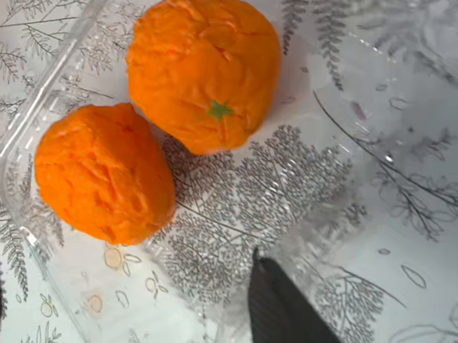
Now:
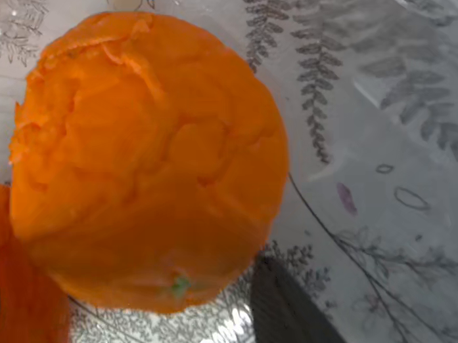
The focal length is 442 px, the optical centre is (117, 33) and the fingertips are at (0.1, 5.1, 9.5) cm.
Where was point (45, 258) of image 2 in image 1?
[158, 114]
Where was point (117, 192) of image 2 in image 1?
[176, 57]
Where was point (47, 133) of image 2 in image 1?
[142, 41]
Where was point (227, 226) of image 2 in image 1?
[236, 69]
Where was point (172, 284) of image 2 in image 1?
[209, 107]
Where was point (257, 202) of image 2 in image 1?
[252, 59]
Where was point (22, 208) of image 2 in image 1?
[142, 90]
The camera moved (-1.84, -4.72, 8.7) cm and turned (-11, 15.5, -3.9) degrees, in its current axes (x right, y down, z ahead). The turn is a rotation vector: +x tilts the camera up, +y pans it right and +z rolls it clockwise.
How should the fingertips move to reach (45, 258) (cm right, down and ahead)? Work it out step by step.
Match in image 1: (158, 114)
Lens distortion: small
Corrected for the turn = (158, 114) rotated by (11, -15.5, 3.9) degrees = (35, 27)
Shift in y = 27 - 258 = -231 px
Pixels from centre = 27 - 33 = -6 px
Depth = (focal length * move down - pixels from centre * move ahead) / shift = (442 * (-4.72) - (-6) * 8.7) / (-231) = (-2086.24 - (-52.2)) / (-231) = -2034.04 / (-231) = 8.8 cm
Right of the camera ~ -1.4 cm
Down from the camera ~ 4.2 cm
Offset = (right, down, depth) - fingertips = (-1.4, 4.2, 8.8) - (0.1, 5.1, 9.5) = (-1.5, -0.9, -0.7) cm
If I closed now, would that point be between the fingertips? maybe
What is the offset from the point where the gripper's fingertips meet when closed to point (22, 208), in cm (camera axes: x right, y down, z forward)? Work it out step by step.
Match in image 1: (142, 90)
Lens distortion: small
Corrected for the turn = (142, 90) rotated by (11, -15.5, 3.9) degrees = (20, 2)
Shift in y = 2 - 208 = -206 px
Pixels from centre = 2 - 33 = -31 px
Depth = (focal length * move down - pixels from centre * move ahead) / shift = (442 * (-4.72) - (-31) * 8.7) / (-206) = (-2086.24 - (-269.7)) / (-206) = -1816.54 / (-206) = 8.8 cm
Right of the camera ~ -1.9 cm
Down from the camera ~ 3.3 cm
Offset = (right, down, depth) - fingertips = (-1.9, 3.3, 8.8) - (0.1, 5.1, 9.5) = (-2.0, -1.8, -0.7) cm
If I closed now, would that point be between the fingertips? no
